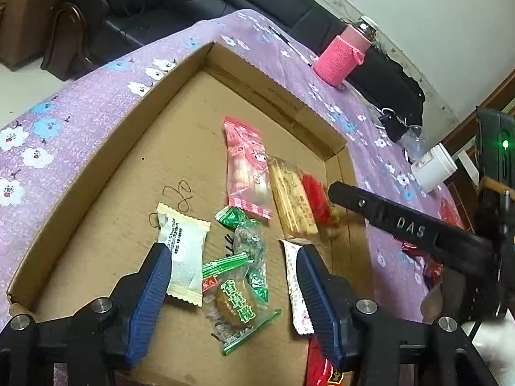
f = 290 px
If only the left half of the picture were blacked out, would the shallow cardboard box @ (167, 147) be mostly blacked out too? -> yes
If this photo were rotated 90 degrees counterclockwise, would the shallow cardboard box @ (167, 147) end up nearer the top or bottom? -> bottom
